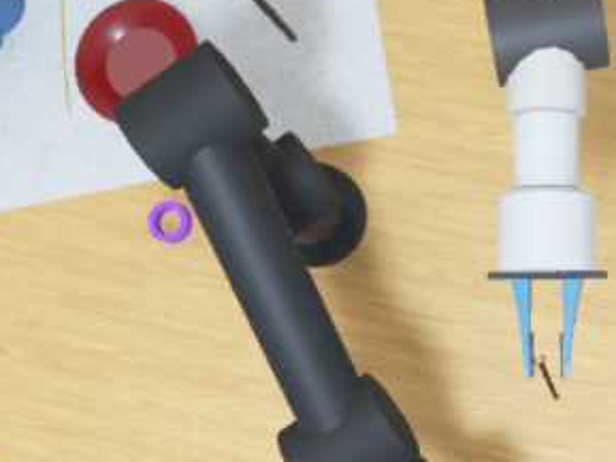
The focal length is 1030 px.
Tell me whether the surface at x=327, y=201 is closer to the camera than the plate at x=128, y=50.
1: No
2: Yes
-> 2: Yes
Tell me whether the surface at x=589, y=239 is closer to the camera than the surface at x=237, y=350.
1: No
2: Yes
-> 2: Yes
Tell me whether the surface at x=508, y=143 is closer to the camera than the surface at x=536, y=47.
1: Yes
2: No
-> 2: No
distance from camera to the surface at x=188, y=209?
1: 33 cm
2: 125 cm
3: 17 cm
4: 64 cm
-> 2: 125 cm
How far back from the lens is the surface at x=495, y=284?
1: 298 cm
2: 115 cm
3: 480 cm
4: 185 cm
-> 2: 115 cm
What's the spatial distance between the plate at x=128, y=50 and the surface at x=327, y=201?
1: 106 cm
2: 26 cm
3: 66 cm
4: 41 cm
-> 4: 41 cm
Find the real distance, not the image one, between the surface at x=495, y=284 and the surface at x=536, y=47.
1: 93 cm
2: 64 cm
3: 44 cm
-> 3: 44 cm
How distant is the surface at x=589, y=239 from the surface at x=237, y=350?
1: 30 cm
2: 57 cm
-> 2: 57 cm
